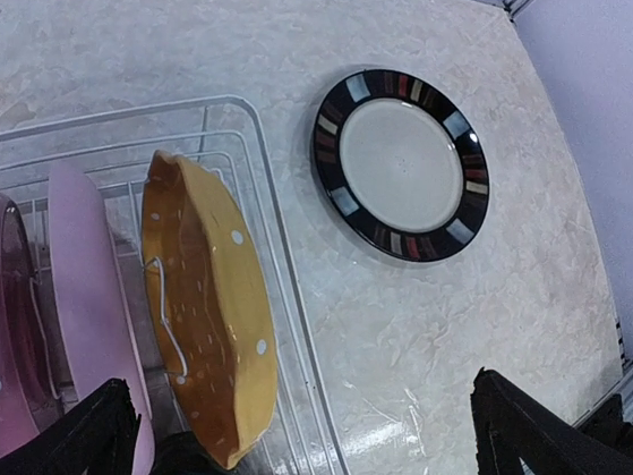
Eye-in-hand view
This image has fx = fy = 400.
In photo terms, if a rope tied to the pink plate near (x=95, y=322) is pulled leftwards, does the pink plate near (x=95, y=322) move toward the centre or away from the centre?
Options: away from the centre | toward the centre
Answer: away from the centre
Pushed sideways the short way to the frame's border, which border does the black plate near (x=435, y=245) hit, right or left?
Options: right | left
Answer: right
